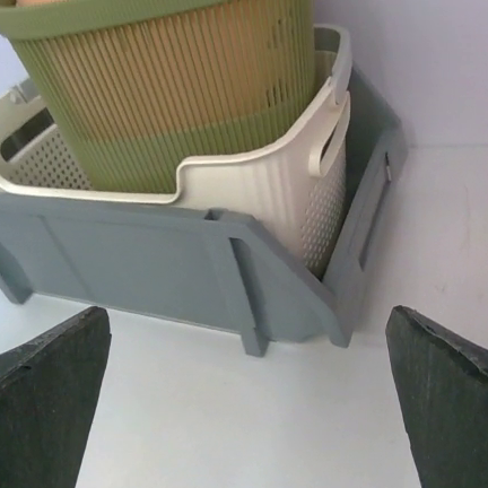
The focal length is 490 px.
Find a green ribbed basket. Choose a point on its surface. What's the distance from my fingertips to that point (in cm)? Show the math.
Where the fingertips would meet: at (248, 315), depth: about 14.9 cm
Green ribbed basket: at (171, 70), depth: about 33.3 cm
Ahead = object depth - fingertip depth = 33.3 - 14.9 = 18.4 cm
Right of the fingertips: about -5.5 cm
Down from the fingertips: about -14.7 cm
Distance = sqrt(ahead^2 + right^2 + down^2) = sqrt(18.4^2 + (-5.5)^2 + (-14.7)^2) = 24.2 cm
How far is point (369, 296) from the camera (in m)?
0.475
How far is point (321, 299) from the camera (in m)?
0.370
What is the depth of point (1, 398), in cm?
8.4
